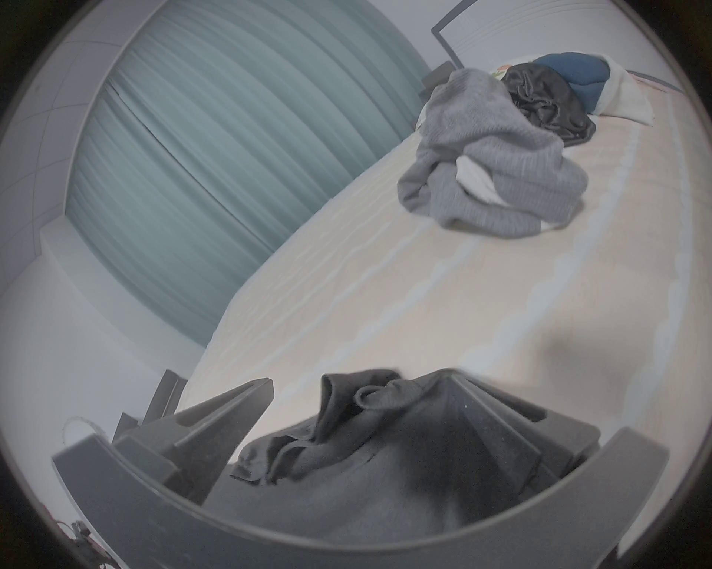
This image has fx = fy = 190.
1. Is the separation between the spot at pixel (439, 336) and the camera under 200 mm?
Yep
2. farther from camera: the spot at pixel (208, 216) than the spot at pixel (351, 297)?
Yep
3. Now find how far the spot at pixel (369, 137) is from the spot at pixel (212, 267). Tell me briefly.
The distance from the spot at pixel (212, 267) to the spot at pixel (369, 137) is 1524 mm.
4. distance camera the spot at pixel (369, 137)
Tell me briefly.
The estimated depth of the spot at pixel (369, 137) from the camera is 1022 mm.
